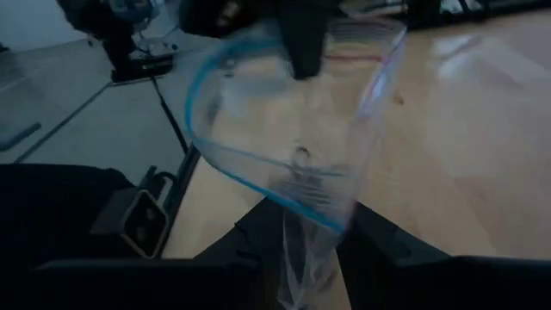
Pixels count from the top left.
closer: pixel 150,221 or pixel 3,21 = pixel 150,221
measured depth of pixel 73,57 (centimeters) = 395
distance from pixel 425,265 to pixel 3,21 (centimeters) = 571
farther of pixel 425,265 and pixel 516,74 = pixel 516,74
